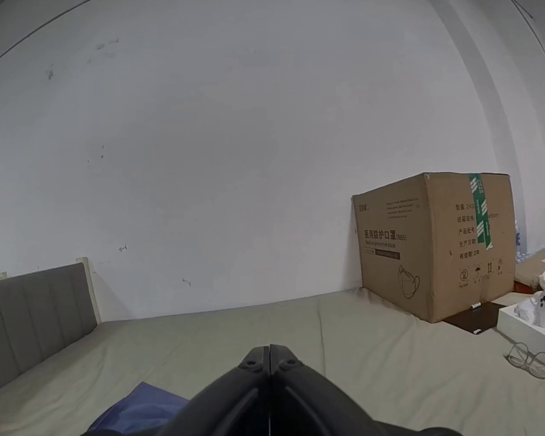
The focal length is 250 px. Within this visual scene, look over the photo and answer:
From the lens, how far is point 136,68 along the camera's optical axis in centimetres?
121.7

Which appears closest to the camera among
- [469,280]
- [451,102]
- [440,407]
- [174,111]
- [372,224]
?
[440,407]

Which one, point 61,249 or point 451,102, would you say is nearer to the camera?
point 61,249

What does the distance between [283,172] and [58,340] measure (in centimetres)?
136.0

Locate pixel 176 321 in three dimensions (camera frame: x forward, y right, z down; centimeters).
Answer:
(104.1, -46.4, 48.6)

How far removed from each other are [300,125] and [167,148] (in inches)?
28.46

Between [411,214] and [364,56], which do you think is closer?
[411,214]

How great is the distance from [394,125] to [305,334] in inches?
50.59

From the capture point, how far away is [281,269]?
1.22 metres

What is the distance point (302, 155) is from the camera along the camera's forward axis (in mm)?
1265

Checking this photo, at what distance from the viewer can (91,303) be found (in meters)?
1.05

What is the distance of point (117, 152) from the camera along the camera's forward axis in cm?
117.9

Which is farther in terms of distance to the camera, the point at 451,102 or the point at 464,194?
the point at 451,102

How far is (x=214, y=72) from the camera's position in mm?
1253

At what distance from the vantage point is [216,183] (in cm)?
121.8

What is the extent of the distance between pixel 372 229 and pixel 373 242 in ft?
0.20

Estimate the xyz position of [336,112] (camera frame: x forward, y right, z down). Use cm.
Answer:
(129.6, 36.4, -60.5)

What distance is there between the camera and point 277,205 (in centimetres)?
124.0

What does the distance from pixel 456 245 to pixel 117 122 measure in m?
1.73

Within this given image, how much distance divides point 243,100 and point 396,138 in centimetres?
91.2

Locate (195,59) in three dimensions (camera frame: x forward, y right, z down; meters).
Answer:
(1.250, -0.447, -0.973)

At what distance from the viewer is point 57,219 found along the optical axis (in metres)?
1.12

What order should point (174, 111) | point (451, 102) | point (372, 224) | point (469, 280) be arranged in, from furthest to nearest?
point (451, 102)
point (174, 111)
point (372, 224)
point (469, 280)
